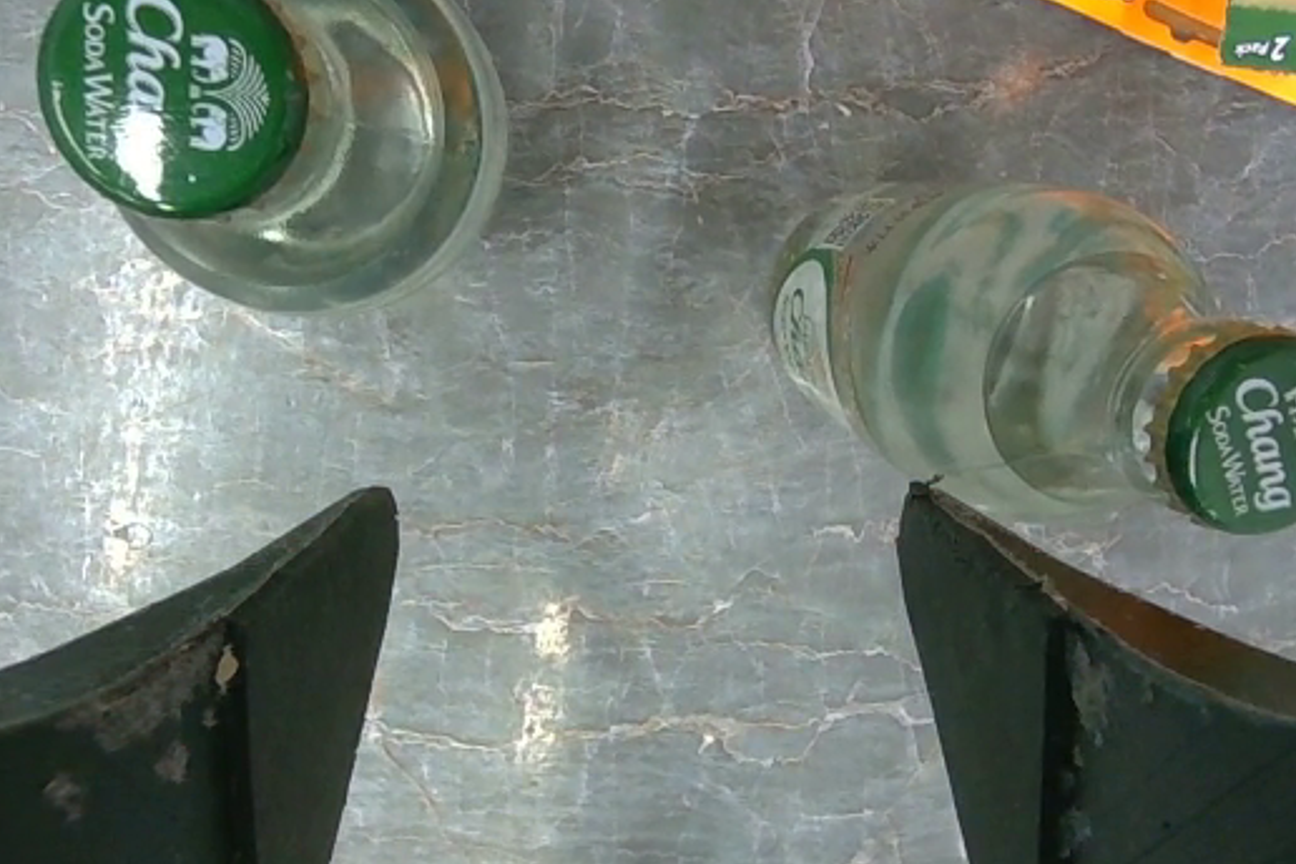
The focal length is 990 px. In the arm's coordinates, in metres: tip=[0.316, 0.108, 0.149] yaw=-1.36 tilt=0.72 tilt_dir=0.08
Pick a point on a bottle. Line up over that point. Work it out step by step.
Bottle: pixel (275, 91)
Where the gripper would land: (590, 377)
Gap right in the image ≈ -0.042 m
Gap up in the image ≈ 0.057 m
Image right, in the arm's axes = (cos(yaw), sin(yaw)) = (cos(-1.36), sin(-1.36)) = (0.209, -0.978)
Image up, in the arm's axes = (-sin(yaw), cos(yaw)) = (0.978, 0.209)
Move = gap right × image right + gap up × image up = -0.042 × (0.209, -0.978) + 0.057 × (0.978, 0.209) = (0.047, 0.053) m
New position = tip + move = (0.316, 0.108) + (0.047, 0.053) = (0.363, 0.161) m
Distance to move = √(0.047² + 0.053²) = 0.071 m
Lined up before moving (within 0.02 m)? 0.071 ≥ 0.02, so no
